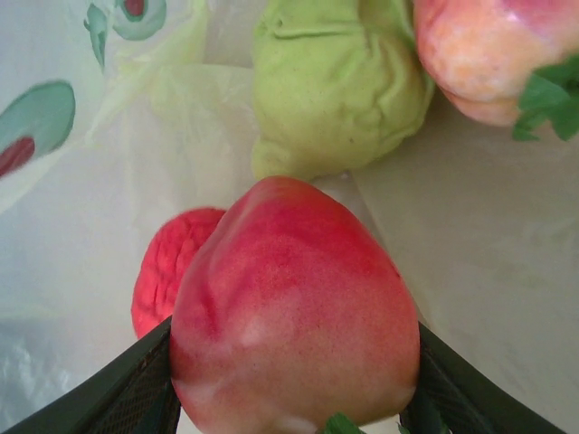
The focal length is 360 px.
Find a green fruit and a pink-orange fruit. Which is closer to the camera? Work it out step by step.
Green fruit: pixel (339, 86), depth: about 10.4 cm
Pink-orange fruit: pixel (488, 50), depth: about 8.1 cm
Depths: 8.1 < 10.4
Closer to the camera: pink-orange fruit
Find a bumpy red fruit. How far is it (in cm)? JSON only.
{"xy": [161, 269], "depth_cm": 13.5}
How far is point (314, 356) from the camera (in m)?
0.07
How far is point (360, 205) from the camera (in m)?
0.15
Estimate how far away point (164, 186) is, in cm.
24.0
